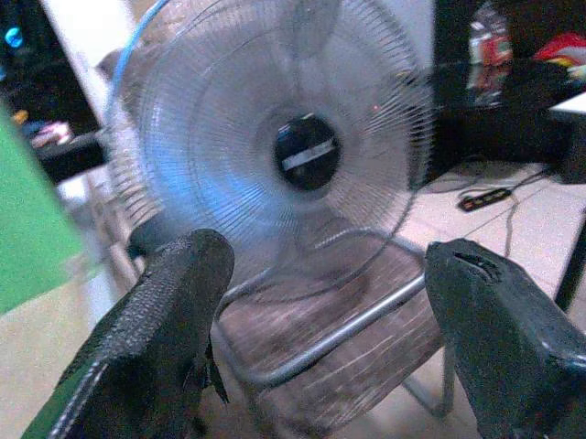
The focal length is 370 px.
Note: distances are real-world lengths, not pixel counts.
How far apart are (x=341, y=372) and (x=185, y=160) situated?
365mm

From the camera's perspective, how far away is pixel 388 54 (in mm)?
426

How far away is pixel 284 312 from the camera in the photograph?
2.068ft

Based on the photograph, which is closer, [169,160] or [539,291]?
[539,291]

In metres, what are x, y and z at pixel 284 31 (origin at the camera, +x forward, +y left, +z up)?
(0.397, 0.015, 0.200)

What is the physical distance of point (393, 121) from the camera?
1.501 feet

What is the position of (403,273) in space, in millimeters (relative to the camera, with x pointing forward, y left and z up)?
(641, -180, -92)

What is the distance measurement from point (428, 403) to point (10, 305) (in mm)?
821

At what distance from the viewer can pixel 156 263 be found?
0.265 feet

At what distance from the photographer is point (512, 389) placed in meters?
0.066

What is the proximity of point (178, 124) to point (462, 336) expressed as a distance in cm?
36.9

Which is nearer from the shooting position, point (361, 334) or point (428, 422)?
point (361, 334)

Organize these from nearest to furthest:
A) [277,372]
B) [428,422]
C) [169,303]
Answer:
[169,303] < [277,372] < [428,422]

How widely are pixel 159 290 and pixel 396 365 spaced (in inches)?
22.95

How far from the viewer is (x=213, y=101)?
39.6cm

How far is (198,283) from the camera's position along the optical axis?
0.078m

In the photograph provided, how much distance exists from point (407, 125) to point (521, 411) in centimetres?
43.7

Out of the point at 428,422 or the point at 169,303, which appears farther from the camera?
the point at 428,422

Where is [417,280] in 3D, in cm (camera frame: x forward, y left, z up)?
(61.6, -19.5, -9.9)

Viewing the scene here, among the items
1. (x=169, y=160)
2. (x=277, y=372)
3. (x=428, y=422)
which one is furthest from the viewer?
(x=428, y=422)

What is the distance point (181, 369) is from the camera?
69 mm

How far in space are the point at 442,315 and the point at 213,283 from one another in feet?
0.184

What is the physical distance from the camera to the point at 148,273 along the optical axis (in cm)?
7.4
